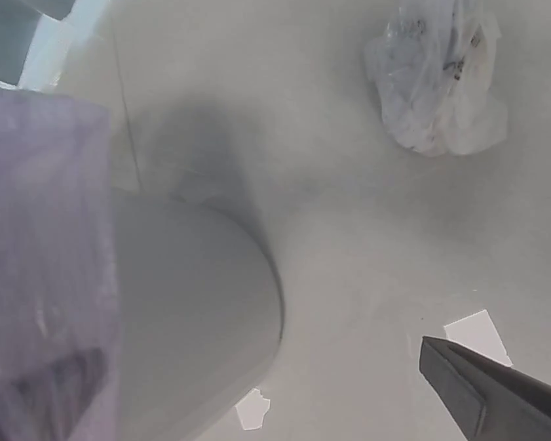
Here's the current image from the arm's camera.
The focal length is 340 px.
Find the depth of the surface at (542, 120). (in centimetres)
That's 20.1 cm.
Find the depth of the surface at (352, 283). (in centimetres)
It's 26.3 cm away.
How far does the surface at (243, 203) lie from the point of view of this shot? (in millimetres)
Approximately 312 mm.
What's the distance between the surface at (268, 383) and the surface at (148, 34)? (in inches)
roughly 17.2 in
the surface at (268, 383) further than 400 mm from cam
No
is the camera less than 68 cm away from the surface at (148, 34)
Yes
